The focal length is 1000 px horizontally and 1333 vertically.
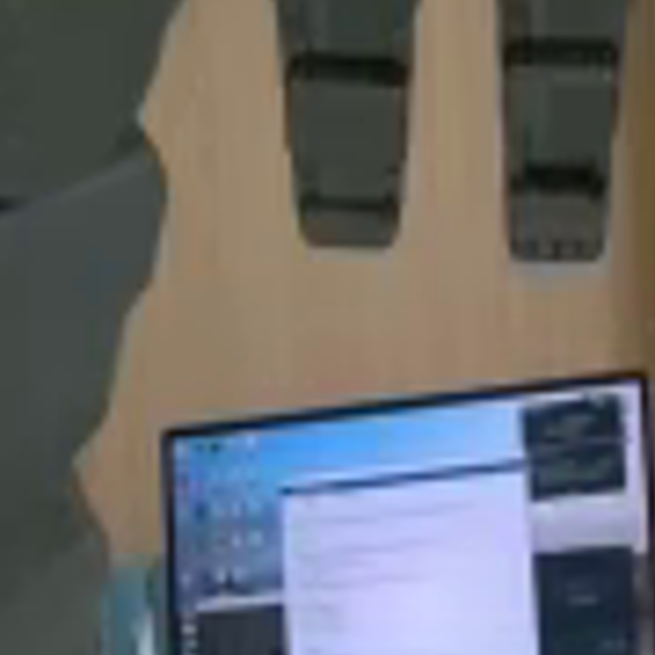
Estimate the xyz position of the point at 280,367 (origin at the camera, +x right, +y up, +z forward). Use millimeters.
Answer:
(-123, -89, 2857)

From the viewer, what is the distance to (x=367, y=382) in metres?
2.820

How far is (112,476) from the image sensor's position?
9.540 feet

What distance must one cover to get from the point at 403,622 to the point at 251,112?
197.3cm

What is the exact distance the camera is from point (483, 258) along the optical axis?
9.127 feet

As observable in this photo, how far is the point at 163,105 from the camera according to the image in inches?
115.42

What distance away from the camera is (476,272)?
2.784 meters

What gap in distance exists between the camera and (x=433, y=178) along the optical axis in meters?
2.812

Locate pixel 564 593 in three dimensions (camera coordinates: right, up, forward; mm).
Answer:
(249, -211, 1019)

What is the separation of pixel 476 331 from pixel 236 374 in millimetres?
674

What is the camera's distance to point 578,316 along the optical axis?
2.734 meters

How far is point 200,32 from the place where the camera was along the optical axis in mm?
2921

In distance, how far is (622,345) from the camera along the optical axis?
2.711 metres

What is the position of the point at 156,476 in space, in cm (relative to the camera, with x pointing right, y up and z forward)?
(-46.6, -32.0, 289.1)
